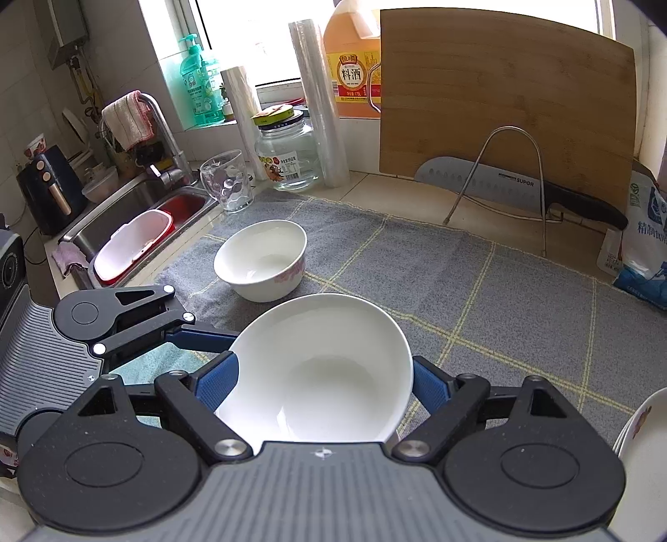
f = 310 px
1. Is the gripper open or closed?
Open, around a bowl.
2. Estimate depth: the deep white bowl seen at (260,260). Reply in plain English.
In camera coordinates, the deep white bowl seen at (260,260) has a depth of 39.3 centimeters.
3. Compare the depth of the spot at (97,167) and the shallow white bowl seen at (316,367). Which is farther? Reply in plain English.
Comparing how far the spot at (97,167) and the shallow white bowl seen at (316,367) are from the camera, the farther is the spot at (97,167).
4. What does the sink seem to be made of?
Stainless steel.
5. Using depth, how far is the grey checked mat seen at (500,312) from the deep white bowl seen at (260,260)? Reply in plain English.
distance from the grey checked mat seen at (500,312) to the deep white bowl seen at (260,260) is roughly 29.2 centimeters
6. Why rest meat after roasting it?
Resting lets the juices settle back through the meat, so less runs out when it is cut.
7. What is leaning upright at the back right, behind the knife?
It is a large wooden cutting board.
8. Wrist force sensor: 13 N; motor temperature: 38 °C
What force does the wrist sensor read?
The wrist force sensor reads 13 N.
